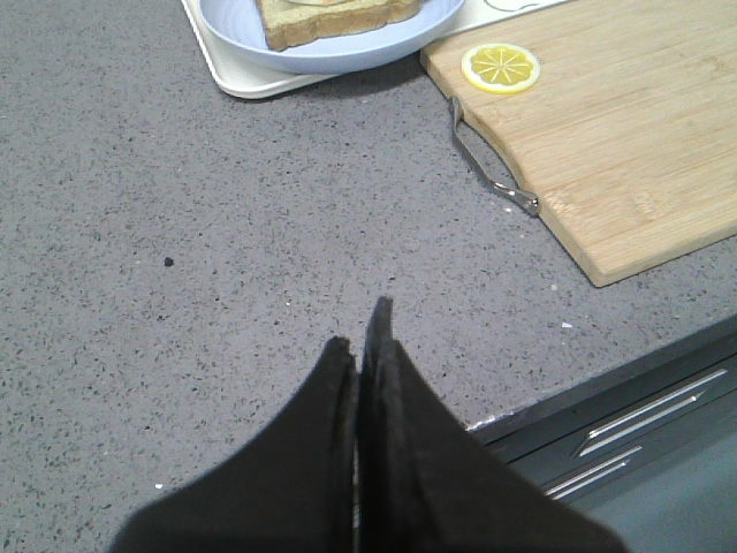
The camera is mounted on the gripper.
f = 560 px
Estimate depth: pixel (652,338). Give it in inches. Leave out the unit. 12.2
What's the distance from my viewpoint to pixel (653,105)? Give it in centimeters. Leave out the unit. 39.6
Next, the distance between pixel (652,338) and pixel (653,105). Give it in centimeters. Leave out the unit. 17.7
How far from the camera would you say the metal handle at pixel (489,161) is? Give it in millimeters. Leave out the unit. 384
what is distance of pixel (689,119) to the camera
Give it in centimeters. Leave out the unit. 38.6
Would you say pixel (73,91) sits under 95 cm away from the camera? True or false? True
